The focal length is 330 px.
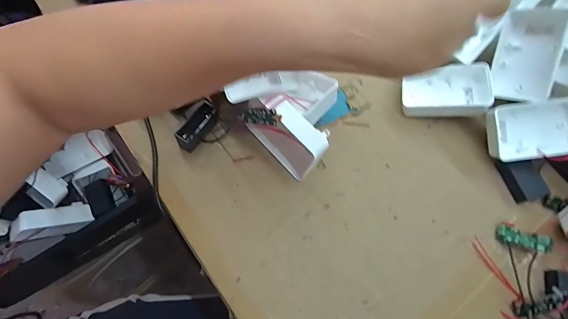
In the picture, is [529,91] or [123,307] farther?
[123,307]

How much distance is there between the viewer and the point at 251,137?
0.36 meters

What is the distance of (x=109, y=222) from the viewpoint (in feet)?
1.62

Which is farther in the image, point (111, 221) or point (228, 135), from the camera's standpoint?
point (111, 221)

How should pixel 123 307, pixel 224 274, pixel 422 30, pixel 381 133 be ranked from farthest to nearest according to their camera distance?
pixel 123 307 > pixel 381 133 > pixel 224 274 > pixel 422 30

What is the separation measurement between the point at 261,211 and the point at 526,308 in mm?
262

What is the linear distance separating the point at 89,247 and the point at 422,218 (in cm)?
51.5

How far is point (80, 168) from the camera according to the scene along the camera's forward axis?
482mm

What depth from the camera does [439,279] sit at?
32.2 centimetres

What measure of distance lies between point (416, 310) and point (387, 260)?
49 millimetres

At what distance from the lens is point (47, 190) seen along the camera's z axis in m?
0.43

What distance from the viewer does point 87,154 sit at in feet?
1.64

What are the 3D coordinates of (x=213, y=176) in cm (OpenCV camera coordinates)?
(-7.3, 1.8, 34.1)

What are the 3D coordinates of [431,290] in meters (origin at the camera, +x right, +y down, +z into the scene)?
(0.140, 0.123, 0.318)

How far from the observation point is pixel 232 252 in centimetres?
31.6

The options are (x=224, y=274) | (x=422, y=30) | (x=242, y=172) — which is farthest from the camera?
(x=242, y=172)

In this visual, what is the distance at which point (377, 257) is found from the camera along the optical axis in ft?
1.07

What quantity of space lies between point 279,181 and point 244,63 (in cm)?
18.0

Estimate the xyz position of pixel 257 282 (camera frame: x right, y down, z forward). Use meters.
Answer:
(-0.025, 0.113, 0.306)

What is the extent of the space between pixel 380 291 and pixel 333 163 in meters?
0.13

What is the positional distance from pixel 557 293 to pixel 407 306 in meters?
0.13

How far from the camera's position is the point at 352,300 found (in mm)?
308

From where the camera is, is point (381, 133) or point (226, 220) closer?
point (226, 220)
